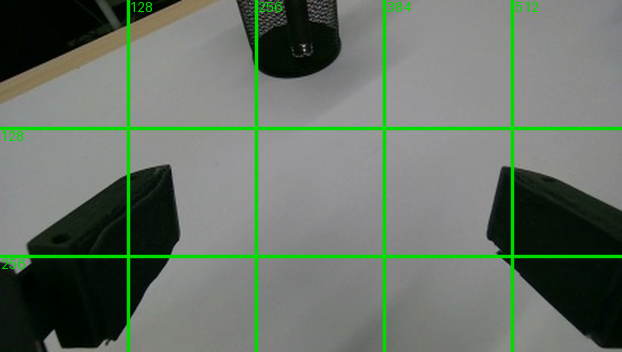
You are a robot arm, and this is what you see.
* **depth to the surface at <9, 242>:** 20.8 centimeters
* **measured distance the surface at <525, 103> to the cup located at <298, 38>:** 17.3 centimeters
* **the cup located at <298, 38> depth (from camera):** 24.8 centimeters
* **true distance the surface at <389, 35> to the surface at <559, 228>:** 26.6 centimeters
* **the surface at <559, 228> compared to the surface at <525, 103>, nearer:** the surface at <559, 228>
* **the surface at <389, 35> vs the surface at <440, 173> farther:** the surface at <389, 35>
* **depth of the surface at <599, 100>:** 21.8 centimeters
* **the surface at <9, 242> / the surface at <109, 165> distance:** 7.6 centimeters
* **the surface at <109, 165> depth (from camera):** 24.1 centimeters
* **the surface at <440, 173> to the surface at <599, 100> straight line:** 12.9 centimeters
